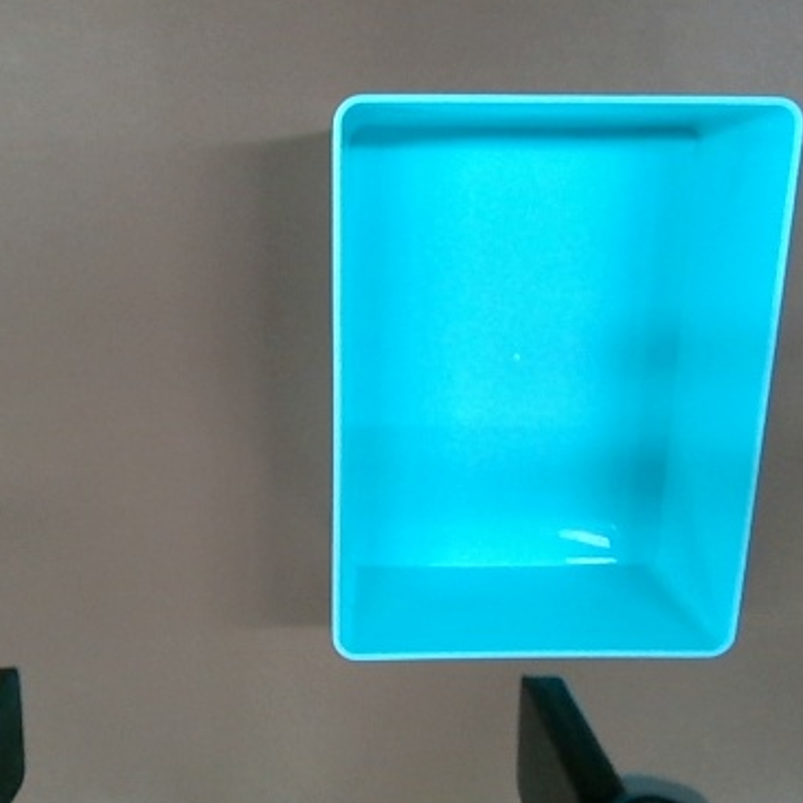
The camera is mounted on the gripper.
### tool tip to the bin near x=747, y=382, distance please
36 centimetres.

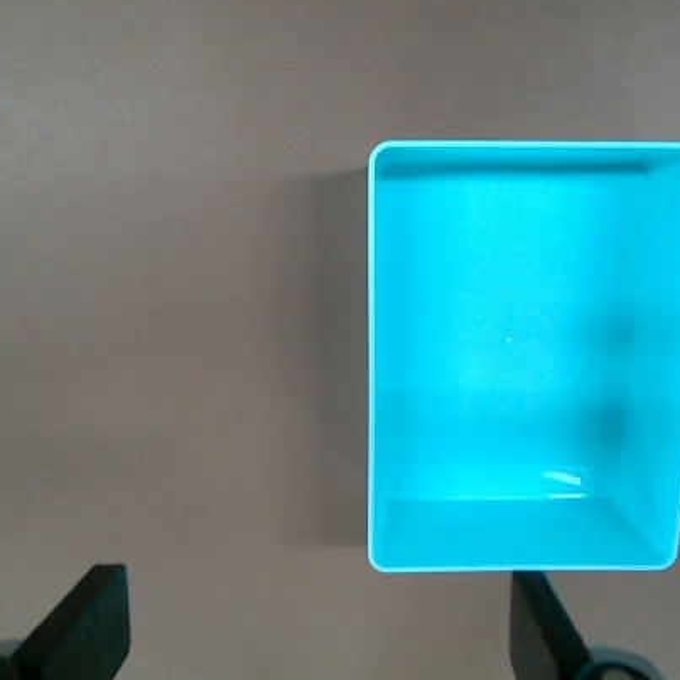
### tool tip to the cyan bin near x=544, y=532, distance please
37 centimetres.

